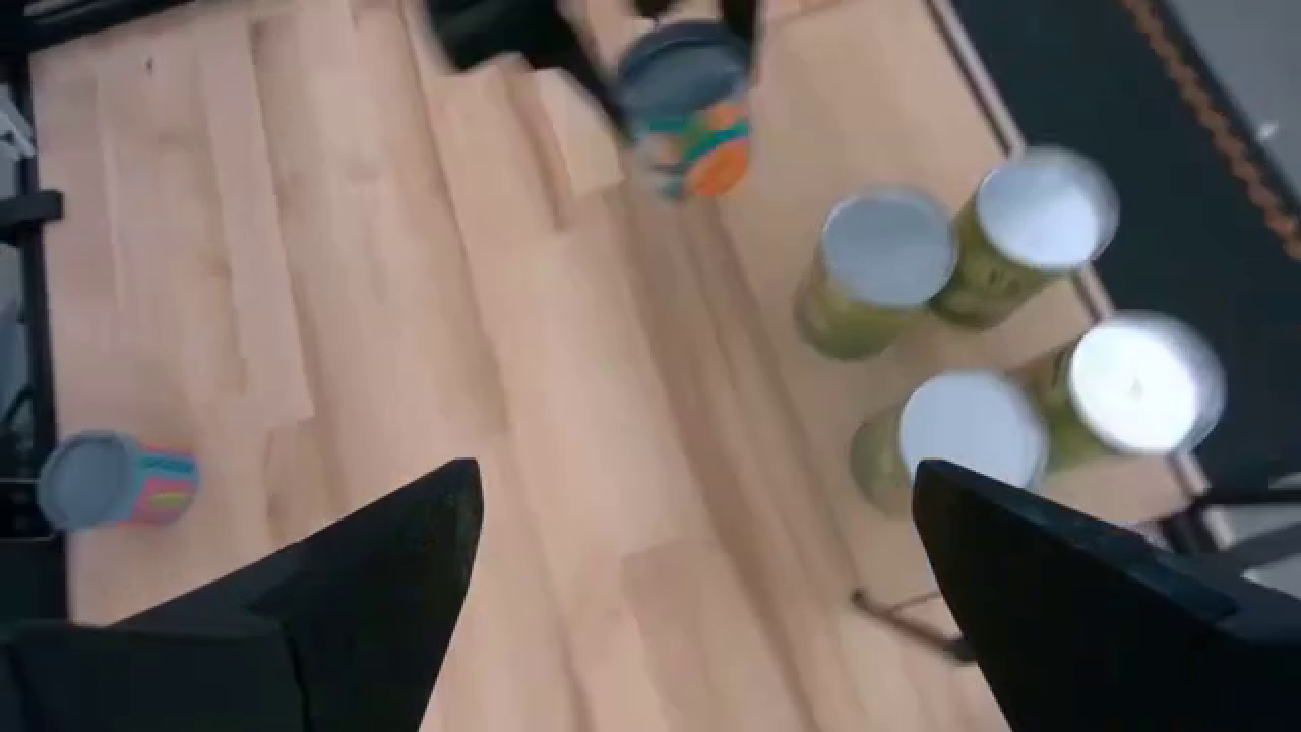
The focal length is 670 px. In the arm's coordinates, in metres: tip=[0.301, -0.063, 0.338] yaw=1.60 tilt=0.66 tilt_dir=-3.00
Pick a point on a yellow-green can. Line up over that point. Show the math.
Yellow-green can: pixel (1127, 387)
Spot straight below the gripper: (709, 555)
Error right in the picture ≈ 0.200 m
Error up in the picture ≈ 0.071 m
Picture right, in the arm's axes = (cos(yaw), sin(yaw)) = (cos(1.60), sin(1.60)) = (-0.029, 1.000)
Picture up, in the arm's axes = (-sin(yaw), cos(yaw)) = (-1.000, -0.029)
Move = error right × picture right + error up × picture up = 0.200 × (-0.029, 1.000) + 0.071 × (-1.000, -0.029) = (-0.077, 0.198) m
Target = tip + move = (0.301, -0.063) + (-0.077, 0.198) = (0.224, 0.135) m
Length of the move = √((-0.077)² + 0.198²) = 0.212 m
Lined up before moving (within 0.02 m)? 0.212 ≥ 0.02, so no
